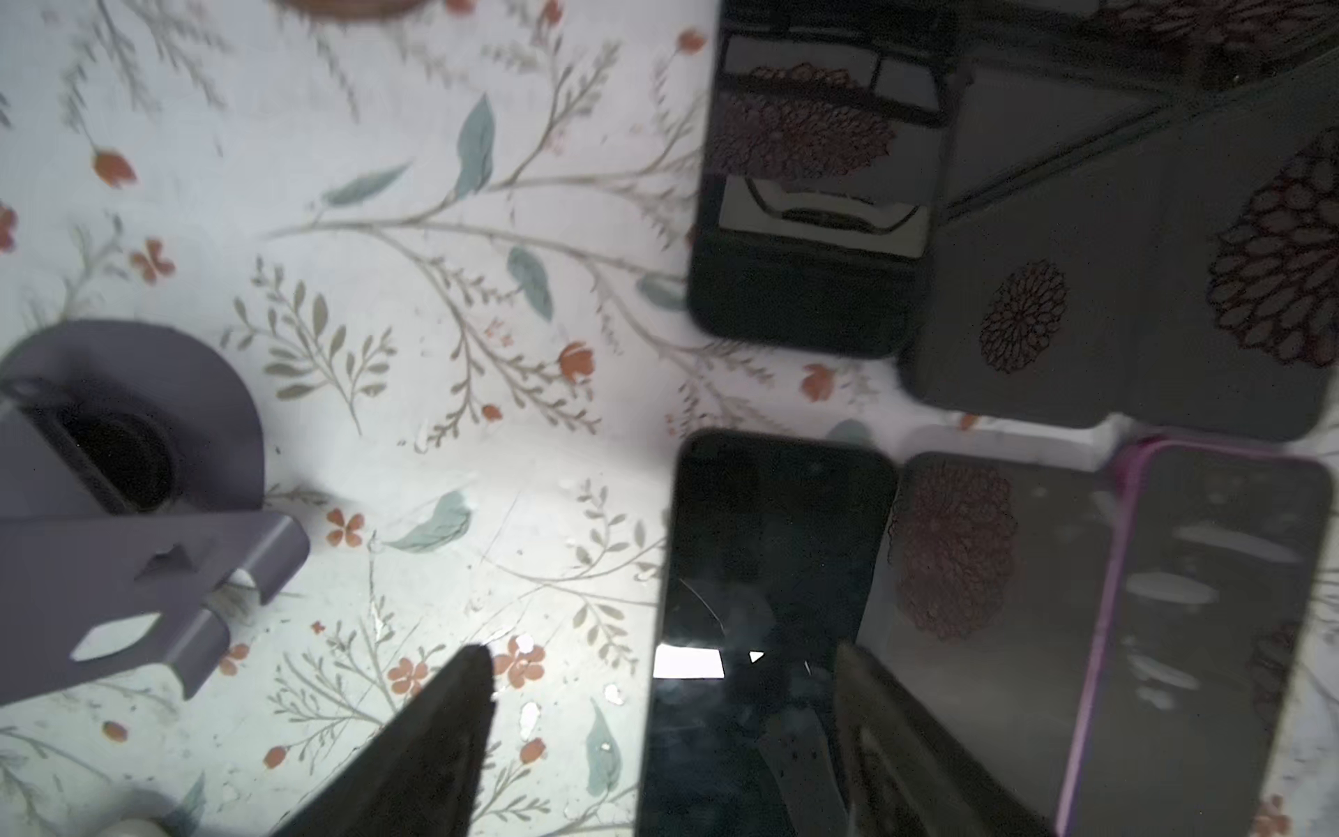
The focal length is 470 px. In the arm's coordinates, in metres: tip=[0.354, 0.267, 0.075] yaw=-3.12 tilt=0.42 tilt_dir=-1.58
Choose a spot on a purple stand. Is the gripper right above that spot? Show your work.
Purple stand: at (130, 522)
Spot straight below the gripper: (658, 560)
Offset right in the picture ≈ -0.118 m
Offset up in the picture ≈ 0.026 m
Picture right, in the arm's axes = (cos(yaw), sin(yaw)) = (cos(-3.12), sin(-3.12)) = (-1.000, -0.022)
Picture up, in the arm's axes = (-sin(yaw), cos(yaw)) = (0.022, -1.000)
Move = offset right × picture right + offset up × picture up = -0.118 × (-1.000, -0.022) + 0.026 × (0.022, -1.000) = (0.119, -0.023) m
Target = tip + move = (0.354, 0.267) + (0.119, -0.023) = (0.473, 0.244) m
Length of the move = √(0.119² + (-0.023)²) = 0.121 m
Lined up (within 0.02 m)? 0.121 ≥ 0.02, so no
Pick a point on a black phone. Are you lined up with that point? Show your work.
Black phone: at (768, 580)
Spot straight below the gripper: (658, 560)
Offset right in the picture ≈ 0.036 m
Offset up in the picture ≈ -0.007 m
Picture right, in the arm's axes = (cos(yaw), sin(yaw)) = (cos(-3.12), sin(-3.12)) = (-1.000, -0.022)
Picture up, in the arm's axes = (-sin(yaw), cos(yaw)) = (0.022, -1.000)
Move = offset right × picture right + offset up × picture up = 0.036 × (-1.000, -0.022) + (-0.007) × (0.022, -1.000) = (-0.036, 0.006) m
Target = tip + move = (0.354, 0.267) + (-0.036, 0.006) = (0.318, 0.273) m
Length of the move = √((-0.036)² + 0.006²) = 0.036 m
Lined up (within 0.02 m)? 0.036 ≥ 0.02, so no
